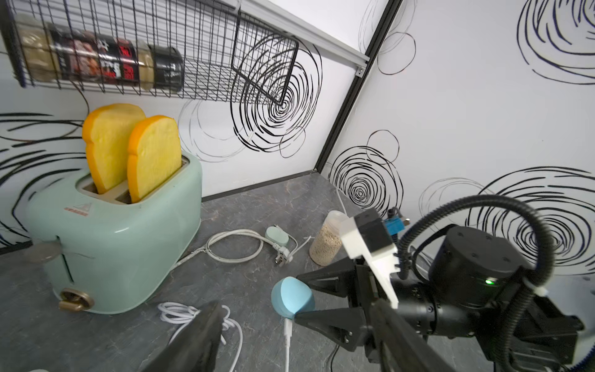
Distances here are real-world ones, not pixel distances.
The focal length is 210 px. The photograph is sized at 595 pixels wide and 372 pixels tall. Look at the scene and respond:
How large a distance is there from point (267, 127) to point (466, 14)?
1.971 feet

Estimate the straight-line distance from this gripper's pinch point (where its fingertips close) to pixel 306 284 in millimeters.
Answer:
191

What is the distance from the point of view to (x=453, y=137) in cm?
61.9

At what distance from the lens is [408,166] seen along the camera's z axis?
2.352ft

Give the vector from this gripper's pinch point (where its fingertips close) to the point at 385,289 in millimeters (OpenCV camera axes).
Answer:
(90, 46, 115)

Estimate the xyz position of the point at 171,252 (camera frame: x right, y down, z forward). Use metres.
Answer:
(-0.212, 0.103, 0.354)

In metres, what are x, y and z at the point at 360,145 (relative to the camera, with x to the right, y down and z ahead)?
(0.252, -0.154, 0.817)

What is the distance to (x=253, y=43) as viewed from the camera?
449 mm

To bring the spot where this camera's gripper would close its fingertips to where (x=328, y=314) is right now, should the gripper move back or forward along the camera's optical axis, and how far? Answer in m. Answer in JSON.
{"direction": "forward", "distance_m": 0.129}

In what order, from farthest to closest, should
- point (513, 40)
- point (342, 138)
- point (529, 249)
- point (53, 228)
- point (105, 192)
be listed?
point (342, 138) > point (529, 249) > point (513, 40) > point (105, 192) > point (53, 228)

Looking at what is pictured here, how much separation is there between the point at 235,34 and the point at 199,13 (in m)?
0.07

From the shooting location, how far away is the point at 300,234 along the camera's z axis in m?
0.58

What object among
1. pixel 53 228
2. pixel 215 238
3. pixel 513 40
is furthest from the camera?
pixel 513 40

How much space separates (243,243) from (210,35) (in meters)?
0.40

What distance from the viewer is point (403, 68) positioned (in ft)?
2.21

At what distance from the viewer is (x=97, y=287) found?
26.6cm

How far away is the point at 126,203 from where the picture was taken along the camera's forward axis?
0.30 meters

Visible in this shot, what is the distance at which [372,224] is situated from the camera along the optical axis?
196 mm

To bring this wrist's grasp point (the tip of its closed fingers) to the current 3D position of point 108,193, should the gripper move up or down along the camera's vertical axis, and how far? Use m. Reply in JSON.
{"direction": "up", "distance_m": 0.043}

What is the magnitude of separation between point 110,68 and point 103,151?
9.9 centimetres

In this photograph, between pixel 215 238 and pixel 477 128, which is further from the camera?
pixel 477 128

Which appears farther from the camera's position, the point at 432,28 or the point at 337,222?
the point at 432,28

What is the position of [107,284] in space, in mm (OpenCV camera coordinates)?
(-242, 116, 267)

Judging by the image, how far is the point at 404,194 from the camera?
0.74 meters

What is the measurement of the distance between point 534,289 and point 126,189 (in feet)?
1.52

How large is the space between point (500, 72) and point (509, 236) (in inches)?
16.22

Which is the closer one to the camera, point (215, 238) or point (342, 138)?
point (215, 238)
